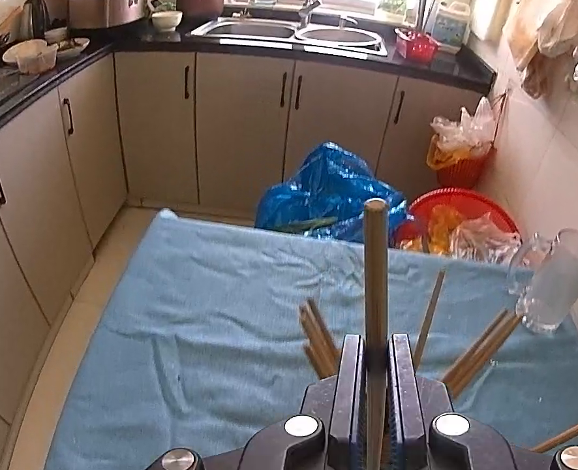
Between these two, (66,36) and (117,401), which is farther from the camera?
(66,36)

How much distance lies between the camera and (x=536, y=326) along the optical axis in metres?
0.517

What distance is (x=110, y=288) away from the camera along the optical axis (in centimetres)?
146.3

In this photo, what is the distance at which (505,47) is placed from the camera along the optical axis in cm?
114.6

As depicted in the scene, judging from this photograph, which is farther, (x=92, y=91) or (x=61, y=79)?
(x=92, y=91)

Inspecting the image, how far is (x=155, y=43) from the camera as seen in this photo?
52.39 inches

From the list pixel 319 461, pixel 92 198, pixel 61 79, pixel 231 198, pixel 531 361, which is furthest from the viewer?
pixel 231 198

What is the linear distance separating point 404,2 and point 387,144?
76.0 centimetres

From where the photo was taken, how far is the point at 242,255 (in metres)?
0.605

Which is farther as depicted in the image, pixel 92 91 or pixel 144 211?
pixel 144 211

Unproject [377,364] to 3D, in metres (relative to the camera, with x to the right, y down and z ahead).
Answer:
(0.027, 0.042, 0.122)

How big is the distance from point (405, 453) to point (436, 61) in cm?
160.2

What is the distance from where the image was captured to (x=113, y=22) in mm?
1267

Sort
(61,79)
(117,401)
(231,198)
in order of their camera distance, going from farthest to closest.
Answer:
(231,198)
(61,79)
(117,401)

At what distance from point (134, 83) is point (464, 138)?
1.246 metres

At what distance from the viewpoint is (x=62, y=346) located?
1.244 meters

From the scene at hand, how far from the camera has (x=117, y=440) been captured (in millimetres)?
370

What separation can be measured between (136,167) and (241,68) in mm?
668

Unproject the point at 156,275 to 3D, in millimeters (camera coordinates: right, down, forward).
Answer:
(-194, 57, 558)

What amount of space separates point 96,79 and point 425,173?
1.343 metres

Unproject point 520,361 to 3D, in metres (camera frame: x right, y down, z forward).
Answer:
(0.318, 0.181, 0.475)

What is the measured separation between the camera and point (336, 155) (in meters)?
0.990

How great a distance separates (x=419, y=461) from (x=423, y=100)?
145.6 cm
